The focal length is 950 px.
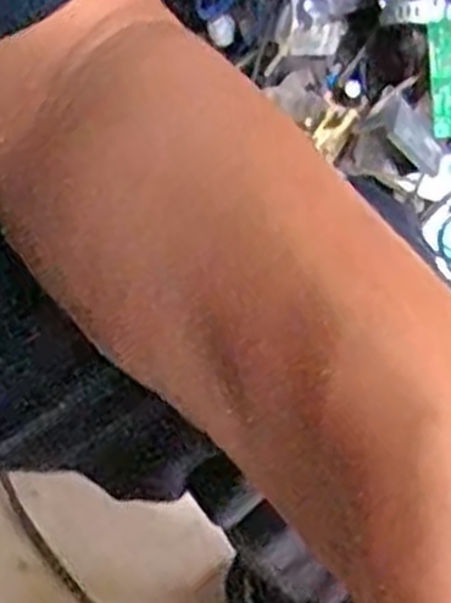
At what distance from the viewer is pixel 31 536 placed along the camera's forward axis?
2.761ft

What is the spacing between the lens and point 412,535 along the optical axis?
5.26 inches

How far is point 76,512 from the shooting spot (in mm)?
850

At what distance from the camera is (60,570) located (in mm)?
823

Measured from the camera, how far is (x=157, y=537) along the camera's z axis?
828mm

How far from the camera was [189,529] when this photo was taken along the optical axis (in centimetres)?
82.9

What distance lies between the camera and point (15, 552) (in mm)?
831

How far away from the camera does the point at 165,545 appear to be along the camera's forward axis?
825 millimetres

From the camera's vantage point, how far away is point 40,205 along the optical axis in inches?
11.33
